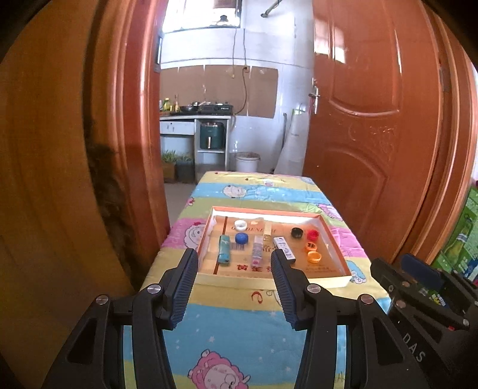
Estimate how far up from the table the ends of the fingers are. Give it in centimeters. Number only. 18.3
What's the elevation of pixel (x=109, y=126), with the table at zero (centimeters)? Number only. 26.8
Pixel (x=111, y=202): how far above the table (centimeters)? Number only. 16.5
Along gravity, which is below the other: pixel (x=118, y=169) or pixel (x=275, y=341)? pixel (x=275, y=341)
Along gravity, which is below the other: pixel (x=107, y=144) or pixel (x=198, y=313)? pixel (x=198, y=313)
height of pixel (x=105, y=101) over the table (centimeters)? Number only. 30.8
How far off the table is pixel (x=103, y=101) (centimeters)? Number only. 30.9
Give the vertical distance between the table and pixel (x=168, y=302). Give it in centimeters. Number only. 20.4
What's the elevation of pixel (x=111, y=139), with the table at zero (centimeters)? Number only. 24.7
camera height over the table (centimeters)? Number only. 27.7
